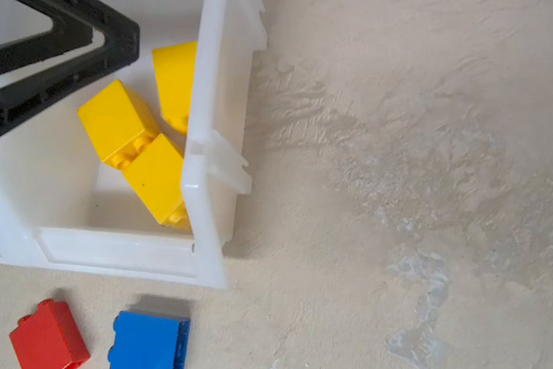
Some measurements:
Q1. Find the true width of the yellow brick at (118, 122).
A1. 38 mm.

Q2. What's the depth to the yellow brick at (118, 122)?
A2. 243 mm.

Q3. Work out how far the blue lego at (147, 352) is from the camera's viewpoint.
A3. 231 mm.

